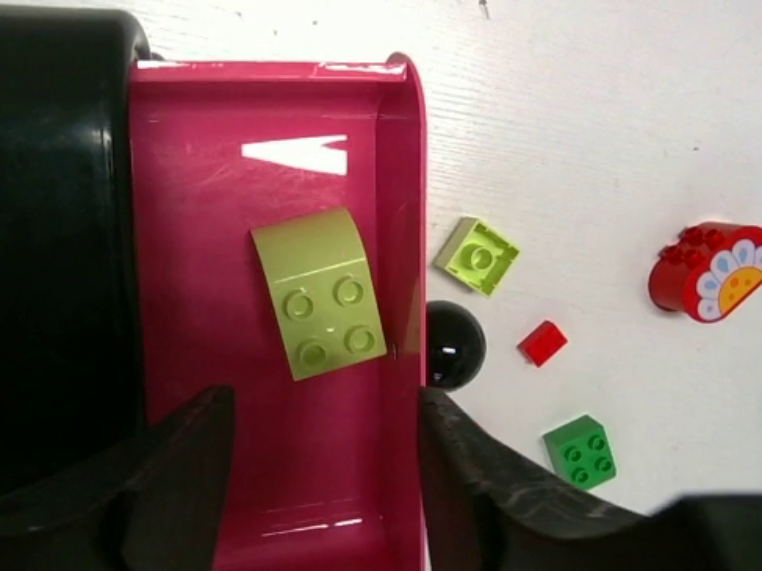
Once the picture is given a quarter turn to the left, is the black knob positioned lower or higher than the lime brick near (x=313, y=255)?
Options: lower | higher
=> higher
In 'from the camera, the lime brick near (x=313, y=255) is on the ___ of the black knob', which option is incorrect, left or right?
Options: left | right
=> right
